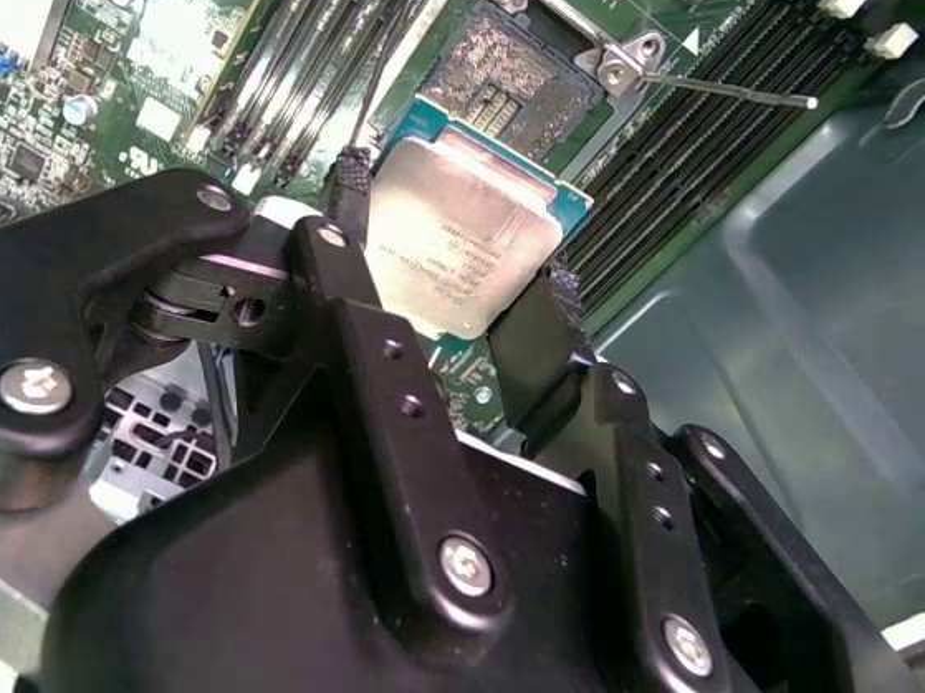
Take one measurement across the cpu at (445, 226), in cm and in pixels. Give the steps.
True size: about 4.2 cm
Edge pixels: (371, 180), (528, 278)
Size in pixels = sqrt((528 - 371)^2 + (278 - 180)^2) = 185 px
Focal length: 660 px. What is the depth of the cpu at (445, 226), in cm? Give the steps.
Depth = focal length * true size / size in pixels = 660 * 4.2 / 185 = 15.0 cm
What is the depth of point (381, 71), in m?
0.22
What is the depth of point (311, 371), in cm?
8.9
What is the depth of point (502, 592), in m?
0.06
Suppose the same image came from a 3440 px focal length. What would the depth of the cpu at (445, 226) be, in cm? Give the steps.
Depth = focal length * true size / size in pixels = 3440 * 4.2 / 185 = 78.1 cm
